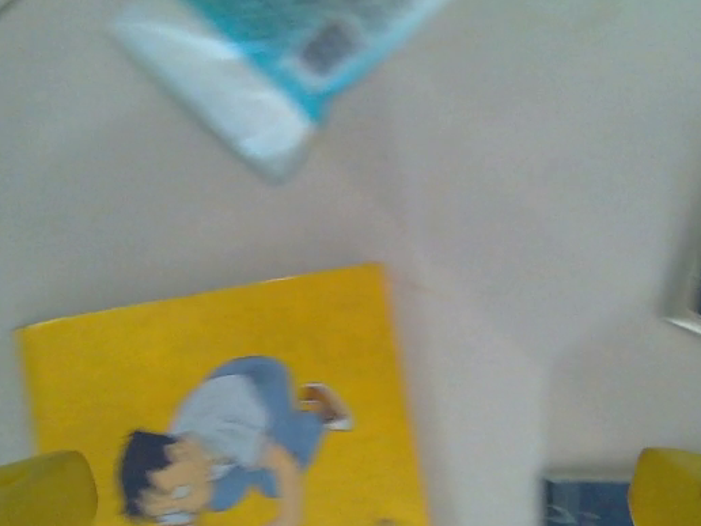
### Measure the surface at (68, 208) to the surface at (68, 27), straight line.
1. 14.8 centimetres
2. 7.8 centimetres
2.

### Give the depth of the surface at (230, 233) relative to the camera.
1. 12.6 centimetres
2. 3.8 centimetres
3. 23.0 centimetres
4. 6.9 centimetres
3.

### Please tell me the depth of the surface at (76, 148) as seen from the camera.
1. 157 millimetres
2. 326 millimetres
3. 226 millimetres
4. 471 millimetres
3.

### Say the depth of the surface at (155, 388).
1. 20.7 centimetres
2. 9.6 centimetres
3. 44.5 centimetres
1.

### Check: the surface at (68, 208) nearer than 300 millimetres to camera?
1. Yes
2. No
1.

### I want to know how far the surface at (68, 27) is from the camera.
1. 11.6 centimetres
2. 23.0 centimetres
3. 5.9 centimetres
2.

